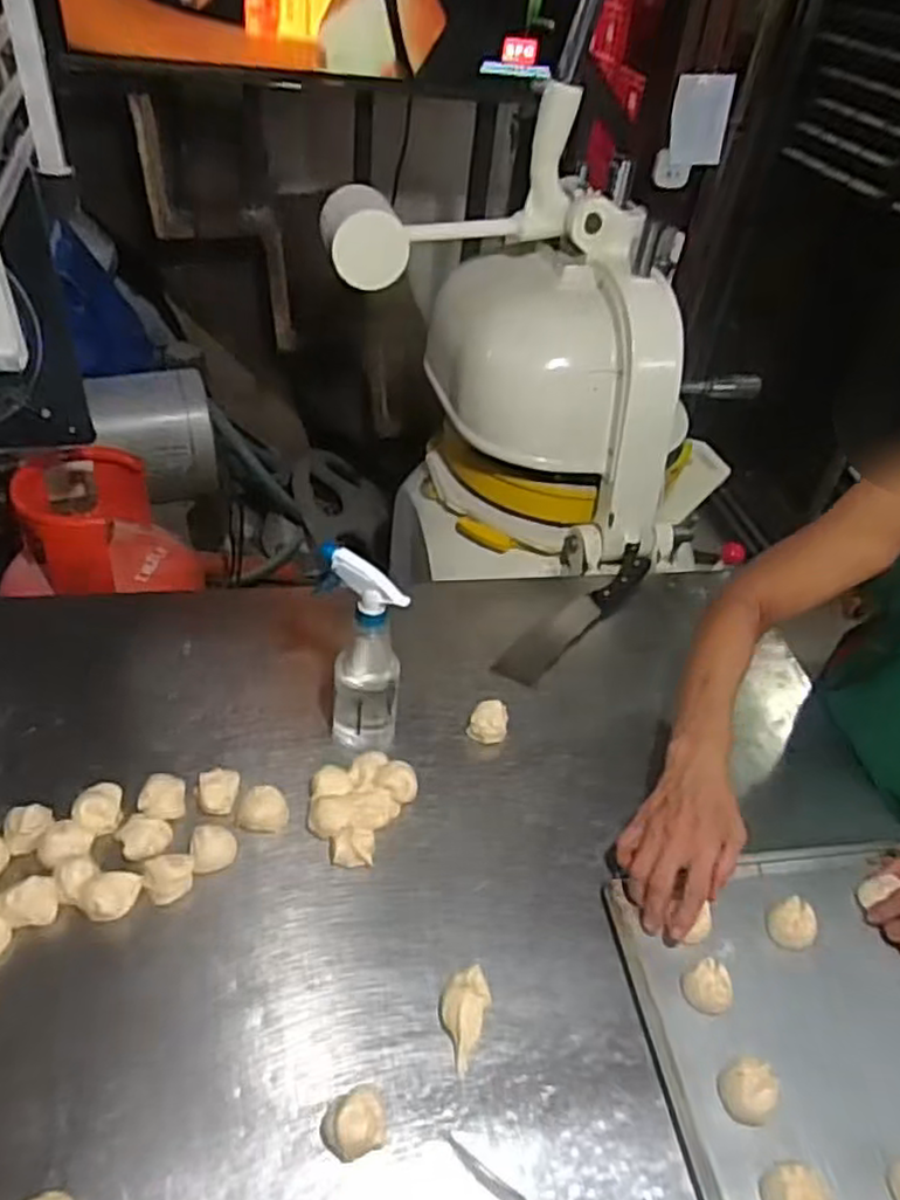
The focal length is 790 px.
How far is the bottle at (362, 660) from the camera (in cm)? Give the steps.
Edge pixels: (347, 548), (356, 751)
Real size ≈ 20.7 cm
Apparent size = √((356 - 347)² + (751 - 548)²) = 203 px
Distance from the camera = focal length × real size / apparent size = 790 × 20.7 / 203 = 80.6 cm
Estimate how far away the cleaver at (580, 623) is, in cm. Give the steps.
Edge pixels: (507, 679), (645, 555)
Real size ≈ 25.0 cm
Apparent size = √((645 - 507)² + (679 - 555)²) = 186 px
Distance from the camera = focal length × real size / apparent size = 790 × 25.0 / 186 = 106.2 cm
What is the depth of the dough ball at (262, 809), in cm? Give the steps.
Edge pixels: (236, 813), (289, 813)
Real size ≈ 5.3 cm
Apparent size = 289 - 236 = 53 px
Distance from the camera = focal length × real size / apparent size = 790 × 5.3 / 53 = 79.0 cm
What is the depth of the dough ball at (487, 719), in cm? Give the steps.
Edge pixels: (487, 699), (487, 746)
Real size ≈ 5.3 cm
Apparent size = 746 - 699 = 47 px
Distance from the camera = focal length × real size / apparent size = 790 × 5.3 / 47 = 89.1 cm
